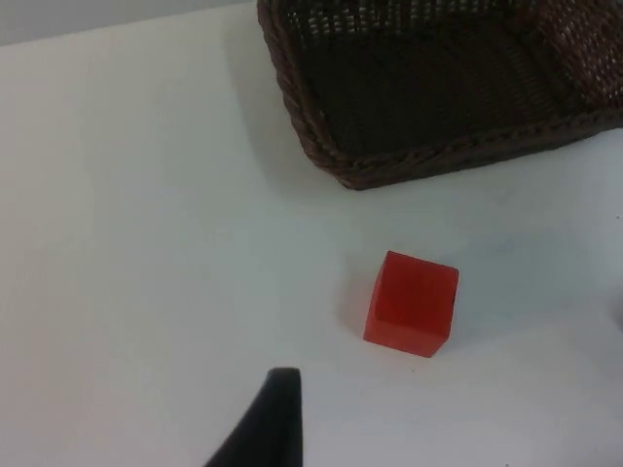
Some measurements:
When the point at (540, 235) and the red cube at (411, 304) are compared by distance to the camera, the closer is the red cube at (411, 304).
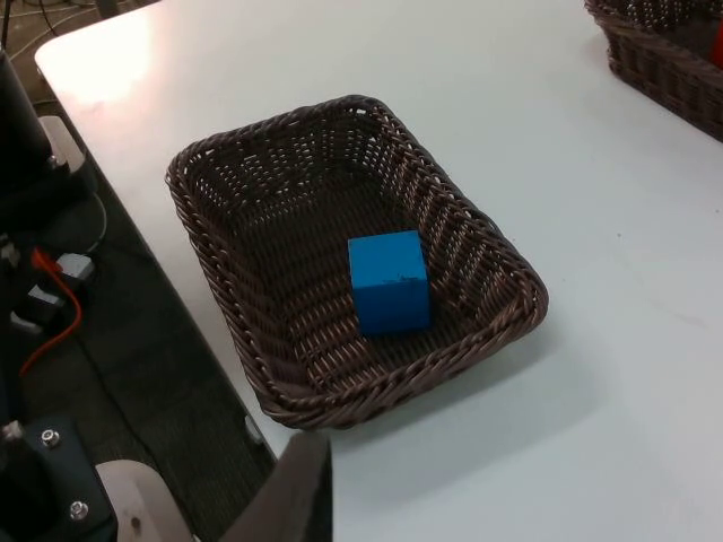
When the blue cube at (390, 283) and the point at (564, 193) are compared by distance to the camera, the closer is the blue cube at (390, 283).
